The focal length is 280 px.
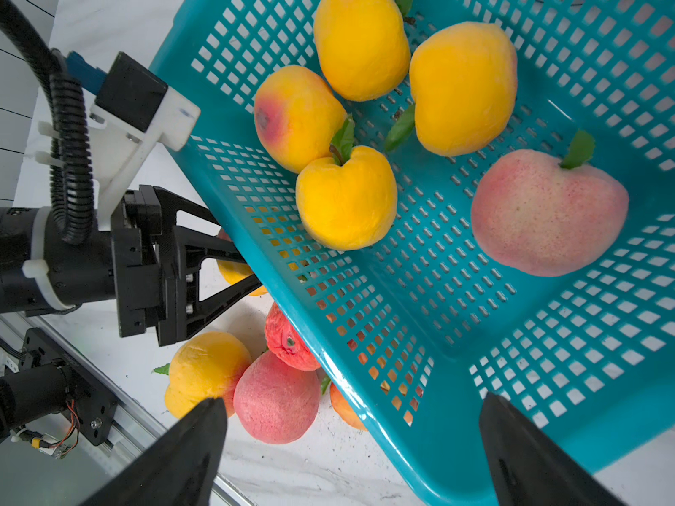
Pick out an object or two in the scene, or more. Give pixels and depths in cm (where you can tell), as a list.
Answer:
- teal perforated plastic basket [437,306]: 24.2 cm
- round yellow toy peach [233,274]

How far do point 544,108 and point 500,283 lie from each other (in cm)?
13.1

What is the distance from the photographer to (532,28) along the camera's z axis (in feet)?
0.611

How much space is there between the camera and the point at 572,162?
0.152 m

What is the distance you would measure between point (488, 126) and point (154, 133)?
0.214 m

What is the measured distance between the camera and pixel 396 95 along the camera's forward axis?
253 millimetres

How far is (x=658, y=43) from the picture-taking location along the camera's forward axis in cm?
13.8

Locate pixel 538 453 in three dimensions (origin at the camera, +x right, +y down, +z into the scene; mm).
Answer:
(50, 47, 68)

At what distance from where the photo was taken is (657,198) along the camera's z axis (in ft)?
0.599

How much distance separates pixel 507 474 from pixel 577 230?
0.437 ft

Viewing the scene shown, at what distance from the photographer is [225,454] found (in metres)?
0.325

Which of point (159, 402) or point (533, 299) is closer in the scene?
point (533, 299)

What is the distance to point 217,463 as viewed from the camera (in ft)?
0.307

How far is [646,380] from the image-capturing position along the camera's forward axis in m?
0.119

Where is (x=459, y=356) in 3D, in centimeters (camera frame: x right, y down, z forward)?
(10.3, 8.1, 23.2)

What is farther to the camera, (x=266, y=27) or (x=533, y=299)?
(x=266, y=27)

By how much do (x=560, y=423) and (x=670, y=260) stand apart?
10.8 centimetres

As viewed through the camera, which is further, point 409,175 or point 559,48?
point 409,175
